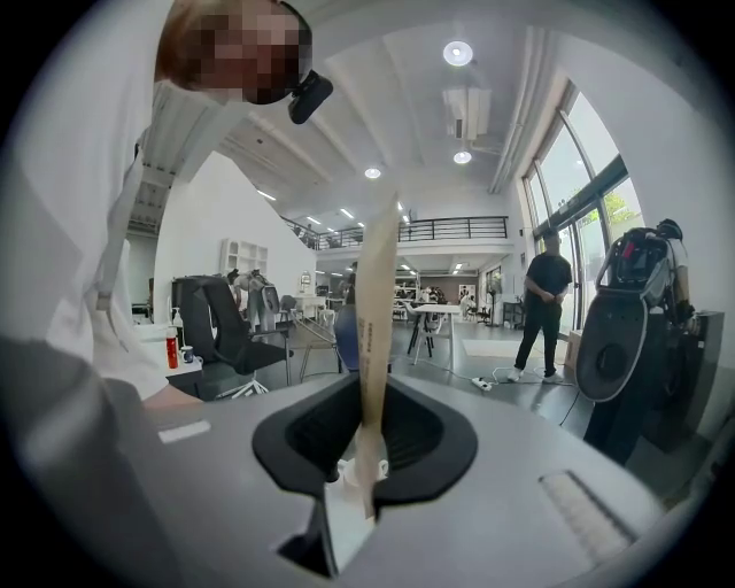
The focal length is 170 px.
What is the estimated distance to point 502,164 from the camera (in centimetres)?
355.5

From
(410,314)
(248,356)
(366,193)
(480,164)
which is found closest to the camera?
(248,356)

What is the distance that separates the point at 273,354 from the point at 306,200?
294.96 inches

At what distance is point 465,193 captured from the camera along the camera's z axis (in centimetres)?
522.4

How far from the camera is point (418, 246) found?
571.5 centimetres

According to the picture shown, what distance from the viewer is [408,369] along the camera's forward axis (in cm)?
203.0

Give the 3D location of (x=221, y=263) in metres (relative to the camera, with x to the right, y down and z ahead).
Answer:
(-2.902, -0.465, 2.664)

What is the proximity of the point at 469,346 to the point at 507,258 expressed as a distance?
12.799 feet

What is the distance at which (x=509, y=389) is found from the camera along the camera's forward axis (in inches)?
52.09

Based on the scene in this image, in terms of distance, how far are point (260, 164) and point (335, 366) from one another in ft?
23.407

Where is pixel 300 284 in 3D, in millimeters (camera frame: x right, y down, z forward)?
(-2071, -104, 4725)

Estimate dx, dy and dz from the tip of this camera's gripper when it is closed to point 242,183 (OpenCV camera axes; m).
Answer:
(-2.840, -2.353, 2.804)

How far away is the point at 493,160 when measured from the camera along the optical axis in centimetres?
401.0

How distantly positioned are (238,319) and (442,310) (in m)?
2.087

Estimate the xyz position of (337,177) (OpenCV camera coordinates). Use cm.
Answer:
(-148.9, -462.8, 643.5)

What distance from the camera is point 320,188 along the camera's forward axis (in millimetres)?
6630

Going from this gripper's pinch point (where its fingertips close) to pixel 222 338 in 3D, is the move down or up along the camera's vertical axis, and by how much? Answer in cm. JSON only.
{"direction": "down", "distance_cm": 32.8}

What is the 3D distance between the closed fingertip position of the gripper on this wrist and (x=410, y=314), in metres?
2.623

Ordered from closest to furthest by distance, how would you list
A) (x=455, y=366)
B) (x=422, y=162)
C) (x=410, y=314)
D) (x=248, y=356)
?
(x=248, y=356) → (x=455, y=366) → (x=410, y=314) → (x=422, y=162)

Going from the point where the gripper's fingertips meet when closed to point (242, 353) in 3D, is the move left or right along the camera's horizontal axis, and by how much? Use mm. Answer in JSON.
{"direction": "left", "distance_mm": 811}

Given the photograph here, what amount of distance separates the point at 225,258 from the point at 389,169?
6308mm

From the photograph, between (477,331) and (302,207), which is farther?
(302,207)

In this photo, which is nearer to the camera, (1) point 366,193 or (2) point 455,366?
(2) point 455,366

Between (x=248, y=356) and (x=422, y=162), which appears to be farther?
(x=422, y=162)

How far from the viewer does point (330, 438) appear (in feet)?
0.235

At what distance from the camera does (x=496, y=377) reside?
161.1 centimetres

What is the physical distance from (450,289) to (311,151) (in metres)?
7.436
